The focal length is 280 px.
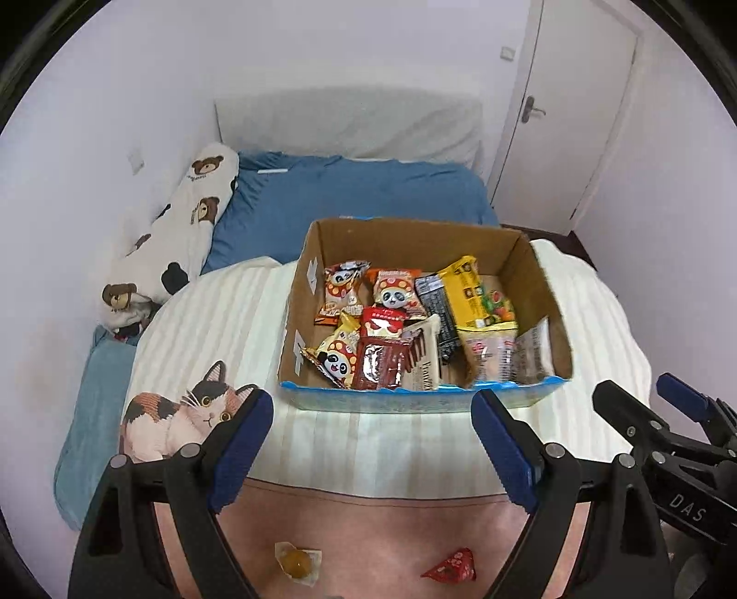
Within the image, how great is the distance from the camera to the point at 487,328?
34.9cm

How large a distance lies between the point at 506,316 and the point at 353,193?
3.867 feet

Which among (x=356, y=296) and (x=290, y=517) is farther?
(x=356, y=296)

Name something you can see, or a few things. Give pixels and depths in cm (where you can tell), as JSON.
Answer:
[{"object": "red packet", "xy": [380, 364], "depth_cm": 35.4}, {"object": "striped blanket", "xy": [369, 438], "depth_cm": 33.5}, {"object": "blue sheet", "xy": [369, 194], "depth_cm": 133.0}, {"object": "white door", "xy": [571, 115], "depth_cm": 97.5}, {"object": "yellow jelly cup", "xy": [297, 562]}, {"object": "bear-print bolster", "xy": [184, 221], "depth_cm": 102.6}]

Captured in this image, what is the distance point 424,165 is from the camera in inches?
57.29

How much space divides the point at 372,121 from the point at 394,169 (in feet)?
1.078

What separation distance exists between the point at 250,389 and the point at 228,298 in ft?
0.559

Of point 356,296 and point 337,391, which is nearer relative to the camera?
point 337,391

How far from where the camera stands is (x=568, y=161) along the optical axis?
1.218 meters

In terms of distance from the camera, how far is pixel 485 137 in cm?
124.1

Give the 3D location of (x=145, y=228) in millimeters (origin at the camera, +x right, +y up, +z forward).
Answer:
(-1016, 391, 938)

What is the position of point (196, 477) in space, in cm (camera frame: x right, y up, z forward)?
(-5.1, -4.8, 6.2)

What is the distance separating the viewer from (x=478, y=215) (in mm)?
1151

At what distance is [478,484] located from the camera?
299 millimetres

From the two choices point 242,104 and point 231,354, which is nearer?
point 231,354

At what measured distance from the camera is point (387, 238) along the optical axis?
0.420 metres

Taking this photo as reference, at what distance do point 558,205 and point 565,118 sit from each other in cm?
63.7

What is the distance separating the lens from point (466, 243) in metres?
0.418
